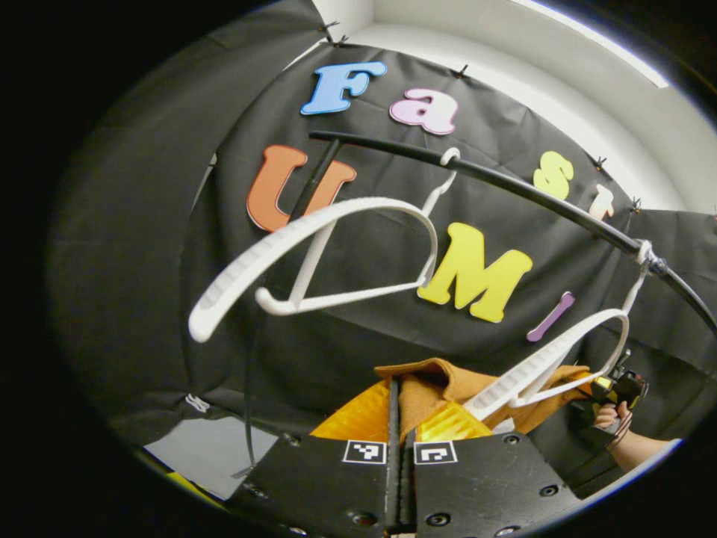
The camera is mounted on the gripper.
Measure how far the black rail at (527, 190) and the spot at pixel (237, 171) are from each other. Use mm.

roughly 721 millimeters

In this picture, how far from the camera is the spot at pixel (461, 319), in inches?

roughly 24.8 inches

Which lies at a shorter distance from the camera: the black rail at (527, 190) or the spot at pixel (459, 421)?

the spot at pixel (459, 421)

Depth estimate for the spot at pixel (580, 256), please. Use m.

roughly 0.568 meters

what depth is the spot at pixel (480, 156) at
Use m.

roughly 0.562 meters

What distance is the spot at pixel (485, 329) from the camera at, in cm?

roughly 63.4 centimeters

